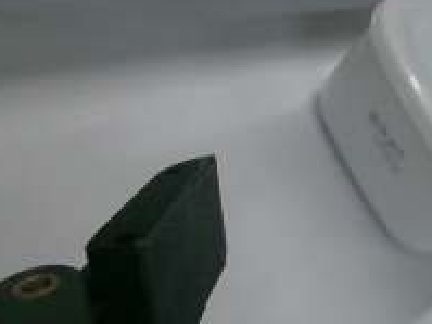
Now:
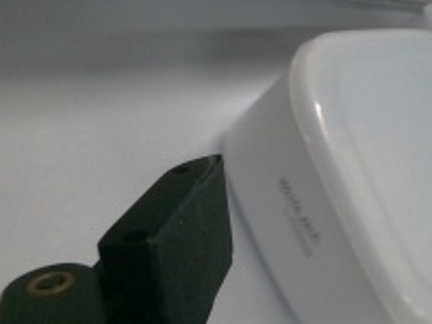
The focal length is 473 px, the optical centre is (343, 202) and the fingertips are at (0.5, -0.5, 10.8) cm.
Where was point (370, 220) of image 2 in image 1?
out of view
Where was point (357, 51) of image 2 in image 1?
[422, 7]
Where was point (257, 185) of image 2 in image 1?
[349, 121]
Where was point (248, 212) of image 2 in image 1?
[341, 147]
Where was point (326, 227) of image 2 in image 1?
[410, 144]
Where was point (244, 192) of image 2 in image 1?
[336, 128]
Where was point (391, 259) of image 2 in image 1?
out of view
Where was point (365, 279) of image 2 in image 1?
out of view
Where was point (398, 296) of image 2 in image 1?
out of view
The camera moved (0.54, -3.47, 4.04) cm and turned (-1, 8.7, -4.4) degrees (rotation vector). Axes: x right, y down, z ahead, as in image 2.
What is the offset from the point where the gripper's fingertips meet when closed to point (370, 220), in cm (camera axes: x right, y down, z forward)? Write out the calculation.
In image 1: out of view, so can't triangulate
Depth by eye ~ 14.8 cm
Right of the camera = (x - centre x) * depth / focal length = (370 - 343) * 14.8 / 473 = 0.8 cm
Down from the camera = (y - centre y) * depth / focal length = (220 - 202) * 14.8 / 473 = 0.6 cm
From the fingertips = (right, down, depth) - fingertips = (0.8, 0.6, 14.8) - (0.5, -0.5, 10.8) = (0.3, 1.1, 4.0) cm
Between the fingers? no
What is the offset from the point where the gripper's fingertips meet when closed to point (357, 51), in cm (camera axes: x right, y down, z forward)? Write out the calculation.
In image 1: (422, 7)
Lens distortion: small
Corrected for the turn = (422, 7) rotated by (1, -8.7, 4.4) degrees = (365, 4)
Shift in y = 4 - 51 = -47 px
Pixels from centre = 4 - 202 = -198 px
Depth = (focal length * move down - pixels from centre * move ahead) / shift = (473 * (-3.47) - (-198) * 4.04) / (-47) = (-1641.31 - (-799.92)) / (-47) = -841.39 / (-47) = 17.9 cm
Right of the camera = (x - centre x) * depth / focal length = (357 - 343) * 17.9 / 473 = 0.5 cm
Down from the camera = (y - centre y) * depth / focal length = (51 - 202) * 17.9 / 473 = -5.7 cm
From the fingertips = (right, down, depth) - fingertips = (0.5, -5.7, 17.9) - (0.5, -0.5, 10.8) = (0.0, -5.2, 7.1) cm
Between the fingers? no
